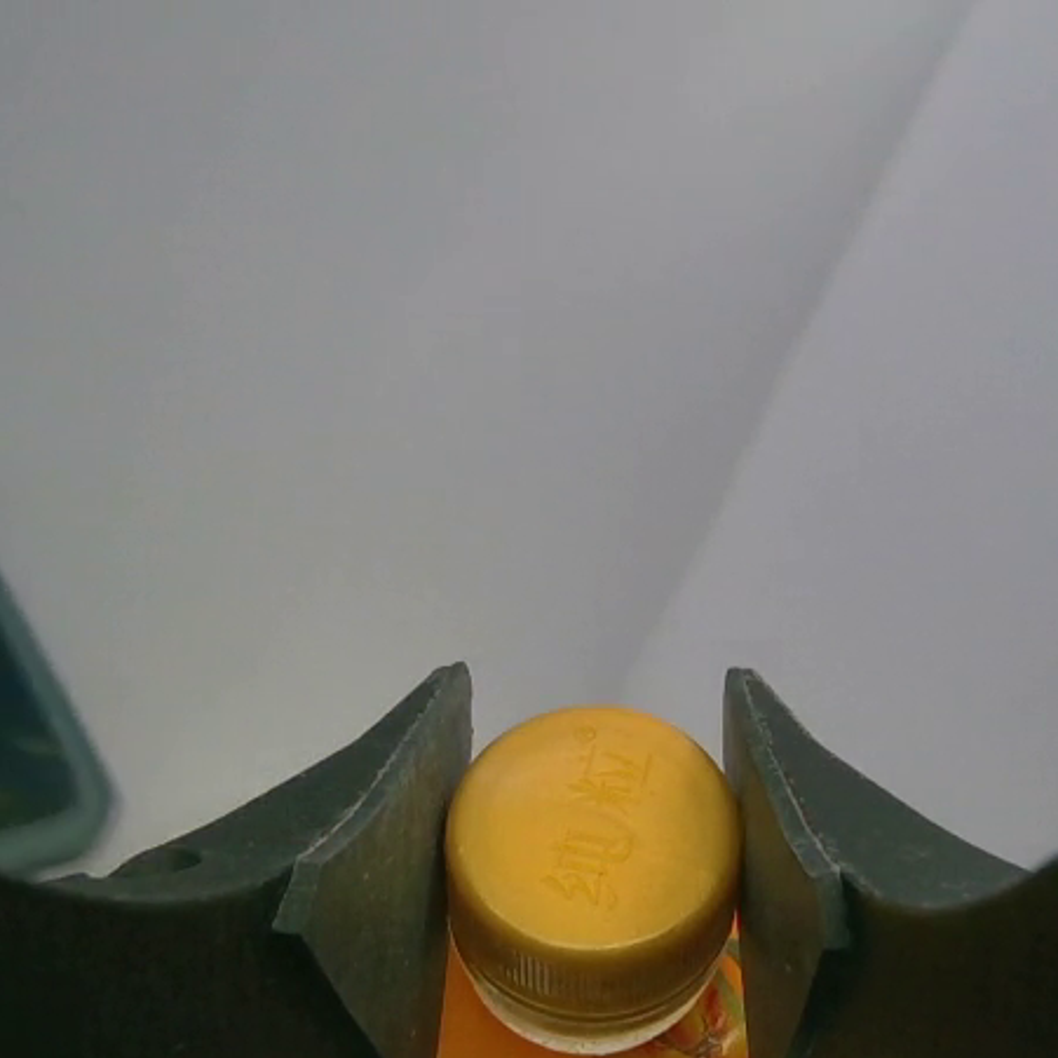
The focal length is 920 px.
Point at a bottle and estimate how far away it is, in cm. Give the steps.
Location: (594, 979)
Edges: (449, 917), (733, 917)
Size in pixels = 733 - 449 = 284 px
Physical size ≈ 3.6 cm
Depth = focal length × physical size / size in pixels = 920 × 3.6 / 284 = 11.7 cm
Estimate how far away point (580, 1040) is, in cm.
11.9
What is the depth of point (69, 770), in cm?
31.6
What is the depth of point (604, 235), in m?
0.621
